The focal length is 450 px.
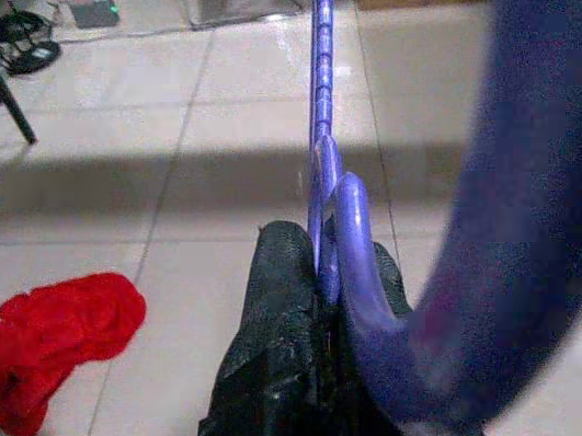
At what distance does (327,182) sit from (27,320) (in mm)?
942

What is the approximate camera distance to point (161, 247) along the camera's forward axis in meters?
1.000

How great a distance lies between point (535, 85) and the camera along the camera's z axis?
53mm

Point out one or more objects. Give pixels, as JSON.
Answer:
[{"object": "purple hanger", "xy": [323, 149]}]

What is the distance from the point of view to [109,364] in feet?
2.722

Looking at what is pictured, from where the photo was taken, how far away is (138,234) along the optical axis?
1.035 m

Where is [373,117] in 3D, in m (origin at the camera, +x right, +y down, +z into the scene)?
(0.227, -0.277, 1.241)

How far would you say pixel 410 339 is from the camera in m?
0.061

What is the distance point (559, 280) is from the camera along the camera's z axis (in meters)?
0.053

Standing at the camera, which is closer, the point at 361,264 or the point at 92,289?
the point at 361,264

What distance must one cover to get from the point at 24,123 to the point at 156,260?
0.690m

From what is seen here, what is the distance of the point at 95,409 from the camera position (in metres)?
0.779

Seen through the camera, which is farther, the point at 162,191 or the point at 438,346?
the point at 162,191

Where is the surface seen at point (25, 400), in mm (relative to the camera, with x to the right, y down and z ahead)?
(-467, 321, 774)

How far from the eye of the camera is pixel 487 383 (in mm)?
55

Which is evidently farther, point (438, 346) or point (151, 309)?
point (151, 309)

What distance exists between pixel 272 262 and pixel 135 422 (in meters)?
0.804
